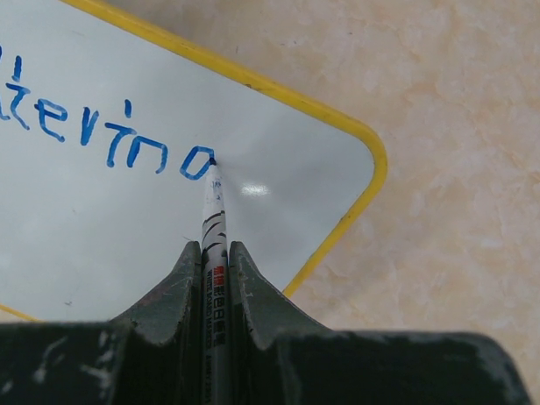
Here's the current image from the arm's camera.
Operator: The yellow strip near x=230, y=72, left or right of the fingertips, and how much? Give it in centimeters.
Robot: right 0.4 cm
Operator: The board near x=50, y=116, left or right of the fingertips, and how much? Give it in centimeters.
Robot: left 9.0 cm
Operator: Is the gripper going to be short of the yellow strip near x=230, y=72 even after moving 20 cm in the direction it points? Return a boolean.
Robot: false
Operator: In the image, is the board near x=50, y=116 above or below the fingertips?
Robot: above
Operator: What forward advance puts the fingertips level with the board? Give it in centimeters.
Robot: 7.9 cm
